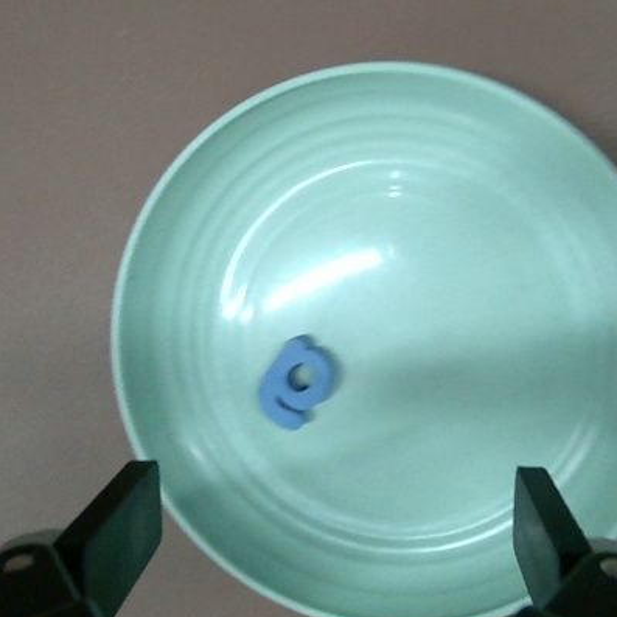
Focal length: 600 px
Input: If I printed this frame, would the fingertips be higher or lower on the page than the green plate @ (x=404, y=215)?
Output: lower
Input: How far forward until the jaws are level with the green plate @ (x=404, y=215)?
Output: 67 millimetres
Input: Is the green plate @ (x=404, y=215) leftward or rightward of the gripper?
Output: right
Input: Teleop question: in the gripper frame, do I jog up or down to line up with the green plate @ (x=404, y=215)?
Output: up
